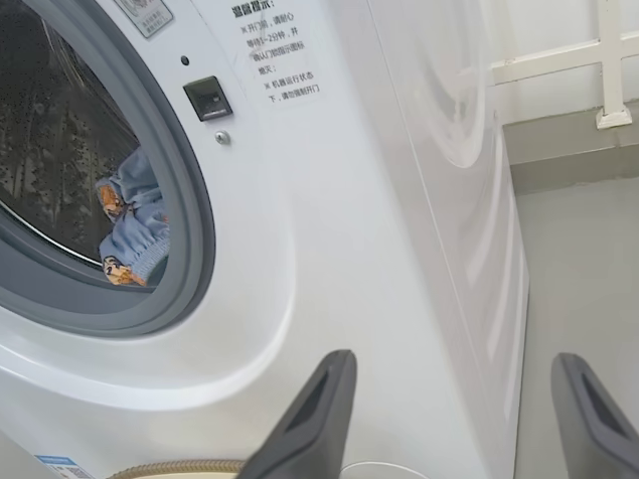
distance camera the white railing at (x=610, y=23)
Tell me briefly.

About 82.4cm.

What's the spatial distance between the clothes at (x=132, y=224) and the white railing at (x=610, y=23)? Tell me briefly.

My estimate is 84.8cm.

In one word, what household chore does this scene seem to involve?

Laundry

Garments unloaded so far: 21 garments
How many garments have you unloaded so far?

I have unloaded 21 garments so far.

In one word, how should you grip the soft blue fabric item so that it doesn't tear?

Gently

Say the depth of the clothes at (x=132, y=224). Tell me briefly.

It's 47.9cm away.

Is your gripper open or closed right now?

It is open.

